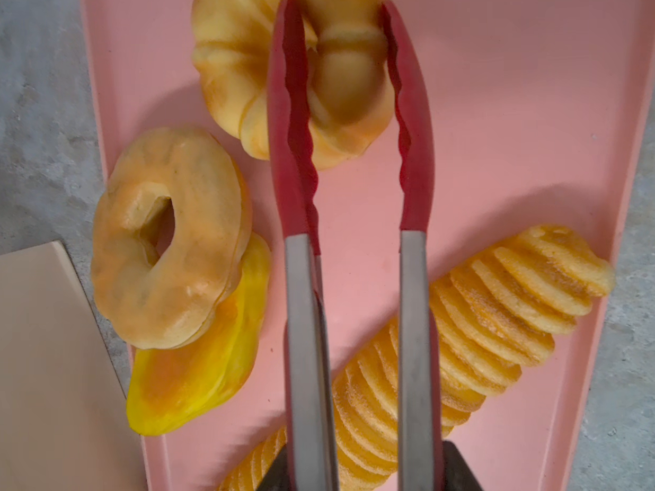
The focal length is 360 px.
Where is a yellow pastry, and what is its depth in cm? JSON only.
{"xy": [196, 378], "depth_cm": 18.7}
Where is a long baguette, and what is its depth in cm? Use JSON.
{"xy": [499, 313], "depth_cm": 15.8}
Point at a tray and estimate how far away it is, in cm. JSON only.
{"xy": [510, 82], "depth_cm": 16.2}
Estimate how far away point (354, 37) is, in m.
0.12
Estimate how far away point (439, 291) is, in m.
0.18
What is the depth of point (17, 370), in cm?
20.3
